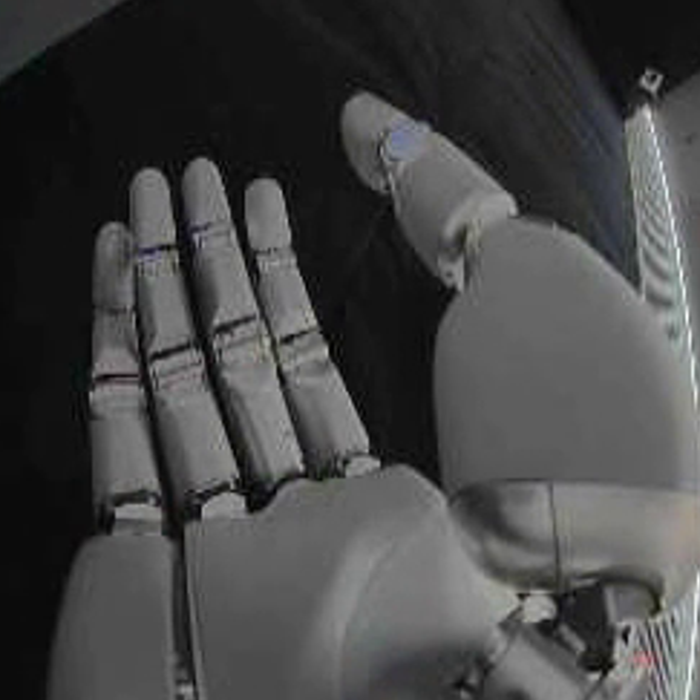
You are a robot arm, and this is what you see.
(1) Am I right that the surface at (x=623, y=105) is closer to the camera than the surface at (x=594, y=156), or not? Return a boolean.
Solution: false
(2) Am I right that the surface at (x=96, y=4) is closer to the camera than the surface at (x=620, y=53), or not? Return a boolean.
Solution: true
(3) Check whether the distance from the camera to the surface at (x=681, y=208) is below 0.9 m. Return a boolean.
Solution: false
